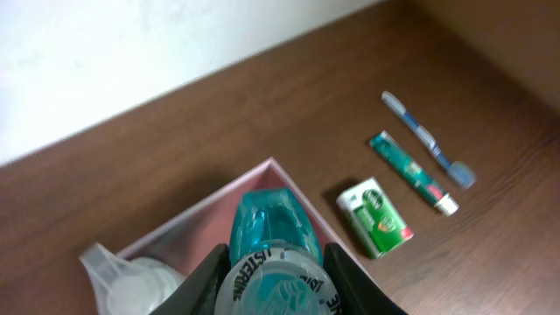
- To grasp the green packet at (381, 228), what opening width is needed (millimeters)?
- 57 millimeters or so.
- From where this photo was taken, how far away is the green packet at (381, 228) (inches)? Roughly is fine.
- 14 inches from the camera.
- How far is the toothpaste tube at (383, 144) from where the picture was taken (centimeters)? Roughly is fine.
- About 42 centimeters.
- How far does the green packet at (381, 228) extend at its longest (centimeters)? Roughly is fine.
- close to 9 centimeters
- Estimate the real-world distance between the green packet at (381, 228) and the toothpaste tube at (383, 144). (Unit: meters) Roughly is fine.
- Around 0.13 meters, point to point.
